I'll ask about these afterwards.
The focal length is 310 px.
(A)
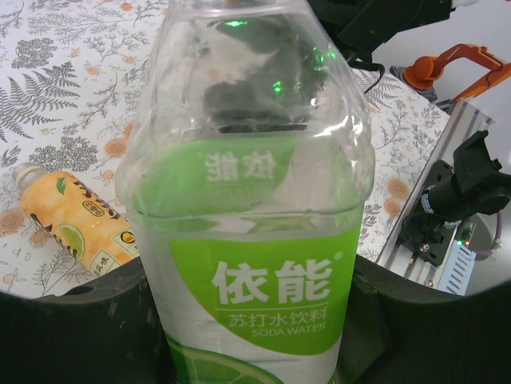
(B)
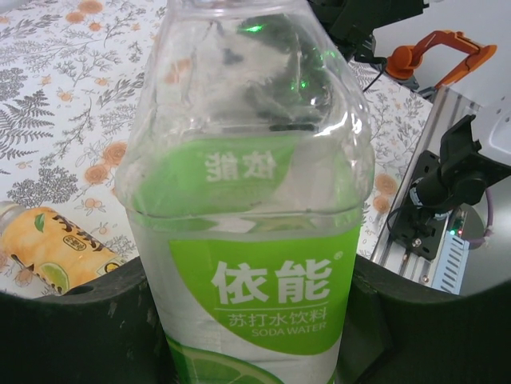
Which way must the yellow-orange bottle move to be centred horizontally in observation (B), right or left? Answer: right
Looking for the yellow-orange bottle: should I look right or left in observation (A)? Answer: left
